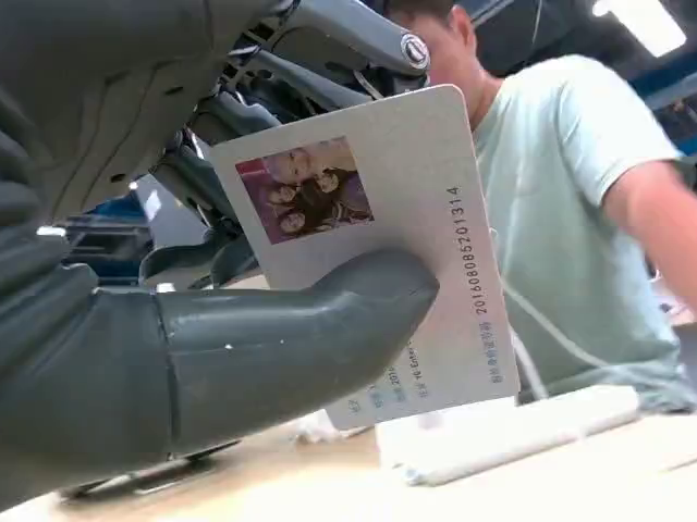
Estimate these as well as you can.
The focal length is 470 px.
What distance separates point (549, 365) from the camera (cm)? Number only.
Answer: 65.4
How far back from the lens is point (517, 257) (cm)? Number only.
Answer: 64.9
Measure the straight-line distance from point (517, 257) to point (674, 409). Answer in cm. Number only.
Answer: 28.8
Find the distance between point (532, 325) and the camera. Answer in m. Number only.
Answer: 0.653
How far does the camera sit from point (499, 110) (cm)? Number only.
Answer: 68.7
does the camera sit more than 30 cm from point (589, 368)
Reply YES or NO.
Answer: YES
